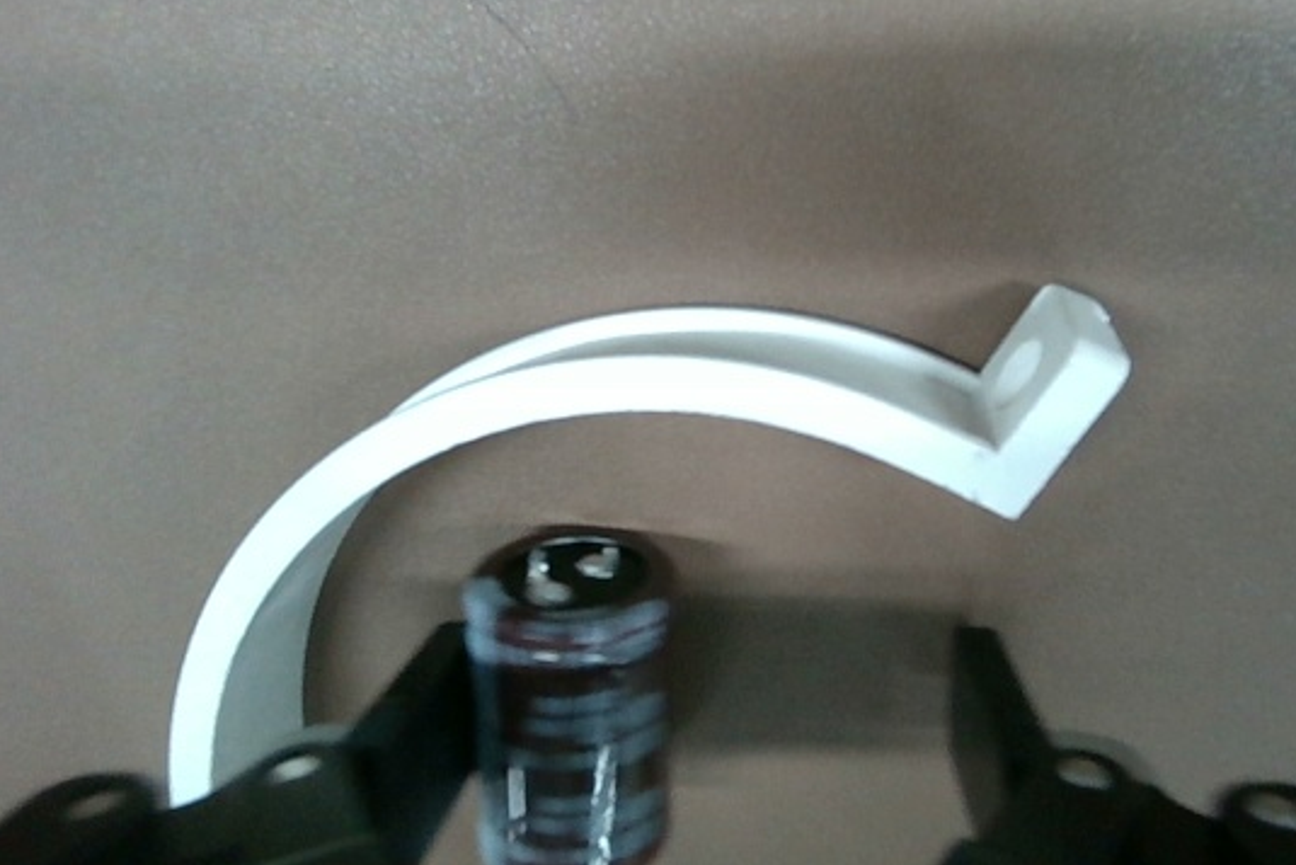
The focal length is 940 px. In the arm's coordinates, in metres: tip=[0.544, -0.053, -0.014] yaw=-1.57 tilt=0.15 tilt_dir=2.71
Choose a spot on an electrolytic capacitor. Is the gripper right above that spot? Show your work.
Electrolytic capacitor: pixel (577, 715)
Spot straight below the gripper: (716, 689)
Offset right in the image ≈ -0.015 m
Offset up in the image ≈ 0.016 m, ignoring height (the point only appears below the landing spot because of the viewpoint)
Image right, in the arm's axes = (cos(yaw), sin(yaw)) = (cos(-1.57), sin(-1.57)) = (0.001, -1.000)
Image up, in the arm's axes = (-sin(yaw), cos(yaw)) = (1.000, 0.001)
Move = offset right × image right + offset up × image up = -0.015 × (0.001, -1.000) + 0.016 × (1.000, 0.001) = (0.016, 0.015) m
New position = tip + move = (0.544, -0.053) + (0.016, 0.015) = (0.560, -0.038) m
Distance to move = √(0.016² + 0.015²) = 0.022 m
Lined up (within 0.02 m)? 0.022 ≥ 0.02, so no
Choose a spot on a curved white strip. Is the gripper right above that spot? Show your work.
Curved white strip: pixel (723, 369)
Spot straight below the gripper: (716, 689)
Offset right in the image ≈ 0.007 m
Offset up in the image ≈ 0.067 m
Image right, in the arm's axes = (cos(yaw), sin(yaw)) = (cos(-1.57), sin(-1.57)) = (0.001, -1.000)
Image up, in the arm's axes = (-sin(yaw), cos(yaw)) = (1.000, 0.001)
Move = offset right × image right + offset up × image up = 0.007 × (0.001, -1.000) + 0.067 × (1.000, 0.001) = (0.067, -0.007) m
New position = tip + move = (0.544, -0.053) + (0.067, -0.007) = (0.611, -0.060) m
Distance to move = √(0.067² + (-0.007)²) = 0.067 m
Lined up (within 0.02 m)? 0.067 ≥ 0.02, so no
